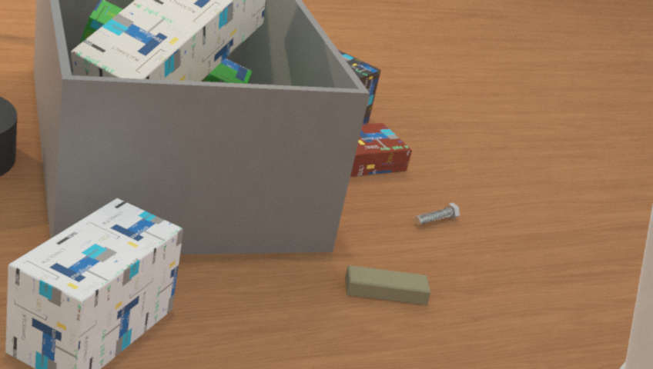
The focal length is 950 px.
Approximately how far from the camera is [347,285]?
0.860 metres

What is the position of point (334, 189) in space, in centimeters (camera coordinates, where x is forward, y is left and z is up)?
(87.7, -0.7, -0.5)

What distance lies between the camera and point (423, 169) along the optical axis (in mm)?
1101

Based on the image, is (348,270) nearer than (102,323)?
No

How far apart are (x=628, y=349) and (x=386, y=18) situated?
1.072 m

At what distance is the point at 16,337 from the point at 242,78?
45.3cm

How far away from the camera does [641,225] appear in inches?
42.67

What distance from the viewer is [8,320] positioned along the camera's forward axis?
697 millimetres

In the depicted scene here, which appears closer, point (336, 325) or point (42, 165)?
point (336, 325)

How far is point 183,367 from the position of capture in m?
0.737

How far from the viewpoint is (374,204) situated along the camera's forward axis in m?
1.009

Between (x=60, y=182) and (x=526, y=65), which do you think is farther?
(x=526, y=65)

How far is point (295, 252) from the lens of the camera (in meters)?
0.903

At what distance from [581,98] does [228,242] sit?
720 mm

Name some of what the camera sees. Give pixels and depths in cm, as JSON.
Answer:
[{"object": "bolt", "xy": [439, 214], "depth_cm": 99.5}, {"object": "box", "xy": [92, 288], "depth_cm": 66.7}]

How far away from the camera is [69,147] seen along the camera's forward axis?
0.777 meters

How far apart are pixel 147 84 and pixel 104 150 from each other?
0.223 feet

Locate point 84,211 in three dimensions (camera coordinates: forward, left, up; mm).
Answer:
(812, 207, -23)
